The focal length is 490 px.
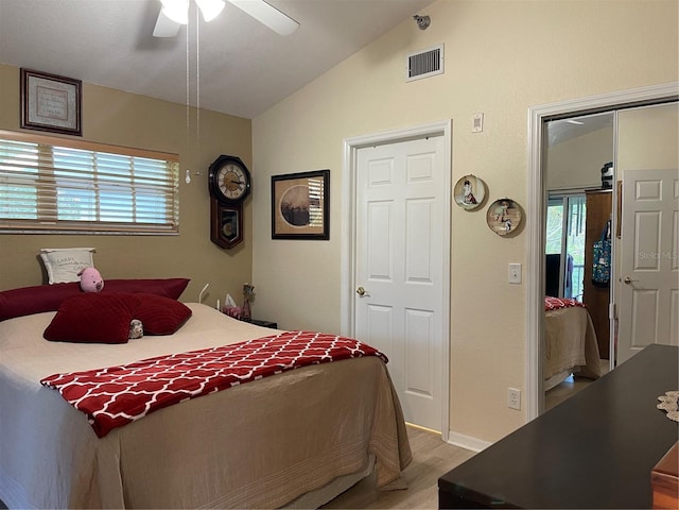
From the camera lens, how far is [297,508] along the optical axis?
2203 millimetres

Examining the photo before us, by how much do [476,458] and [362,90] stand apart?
125 inches

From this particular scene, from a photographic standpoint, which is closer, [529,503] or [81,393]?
[529,503]

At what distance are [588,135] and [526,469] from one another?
233 centimetres

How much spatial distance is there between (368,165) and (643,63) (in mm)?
1819

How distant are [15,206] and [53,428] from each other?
1.92 metres

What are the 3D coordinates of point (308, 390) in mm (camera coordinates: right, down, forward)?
(-142, 615, 2232)

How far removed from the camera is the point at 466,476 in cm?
79

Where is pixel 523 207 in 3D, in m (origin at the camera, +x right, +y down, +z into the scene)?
(1.07, -0.27, 2.85)

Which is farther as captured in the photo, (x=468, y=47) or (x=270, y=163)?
(x=270, y=163)

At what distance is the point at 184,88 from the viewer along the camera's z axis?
12.2 feet

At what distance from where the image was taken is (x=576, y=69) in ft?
8.71

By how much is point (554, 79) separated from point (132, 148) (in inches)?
113

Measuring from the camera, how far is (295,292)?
414 cm

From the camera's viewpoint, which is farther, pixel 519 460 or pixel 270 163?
pixel 270 163

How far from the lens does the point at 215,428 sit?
6.19 feet

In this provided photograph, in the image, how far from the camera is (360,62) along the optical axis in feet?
11.9

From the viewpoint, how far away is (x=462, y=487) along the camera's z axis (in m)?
0.76

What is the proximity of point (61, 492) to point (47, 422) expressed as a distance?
0.27 m

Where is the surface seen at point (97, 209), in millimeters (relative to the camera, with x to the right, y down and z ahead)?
(-1708, -318, 3457)

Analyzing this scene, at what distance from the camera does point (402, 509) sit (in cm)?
239

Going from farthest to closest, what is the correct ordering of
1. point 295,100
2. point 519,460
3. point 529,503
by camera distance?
point 295,100 → point 519,460 → point 529,503

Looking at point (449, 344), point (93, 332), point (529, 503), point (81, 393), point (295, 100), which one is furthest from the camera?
point (295, 100)
